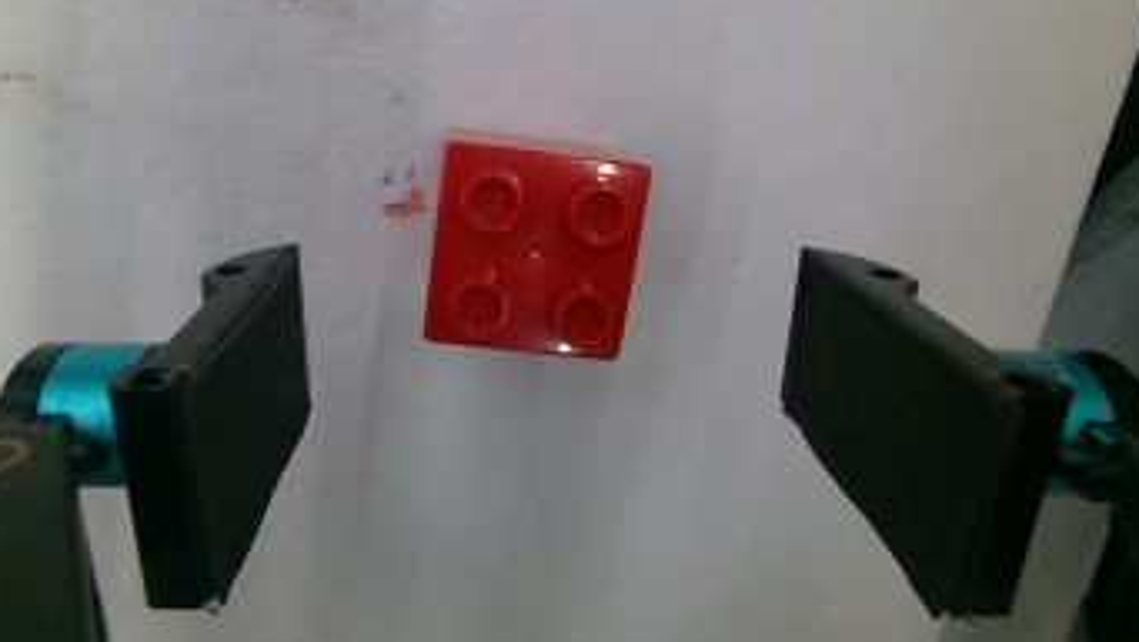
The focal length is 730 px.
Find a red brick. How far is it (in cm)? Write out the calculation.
Position in the image: (539, 249)
Edges: (525, 350), (549, 150)
Size in the image = √((549 − 525)² + (350 − 150)²) = 201 px
Physical size ≈ 3.1 cm
Distance = focal length × physical size / size in the image = 730 × 3.1 / 201 = 11.3 cm
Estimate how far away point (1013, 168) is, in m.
0.147
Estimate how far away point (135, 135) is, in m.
0.143
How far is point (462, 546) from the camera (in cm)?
16.2
